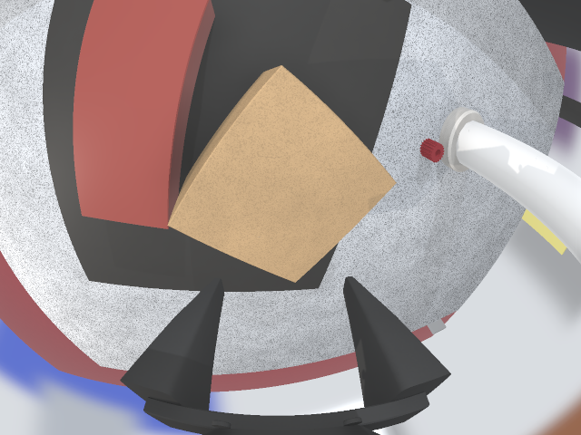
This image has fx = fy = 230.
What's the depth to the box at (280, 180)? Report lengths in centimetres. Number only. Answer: 13.2
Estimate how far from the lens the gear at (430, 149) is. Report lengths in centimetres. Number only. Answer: 21.9
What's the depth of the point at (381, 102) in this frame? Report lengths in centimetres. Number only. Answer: 19.6
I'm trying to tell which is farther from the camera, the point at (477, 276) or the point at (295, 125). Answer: point at (477, 276)
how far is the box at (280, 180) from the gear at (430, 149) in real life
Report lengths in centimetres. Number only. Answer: 19.6
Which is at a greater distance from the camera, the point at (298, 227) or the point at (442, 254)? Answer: point at (442, 254)
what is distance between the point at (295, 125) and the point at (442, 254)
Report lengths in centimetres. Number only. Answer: 42.9
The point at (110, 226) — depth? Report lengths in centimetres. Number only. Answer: 19.8
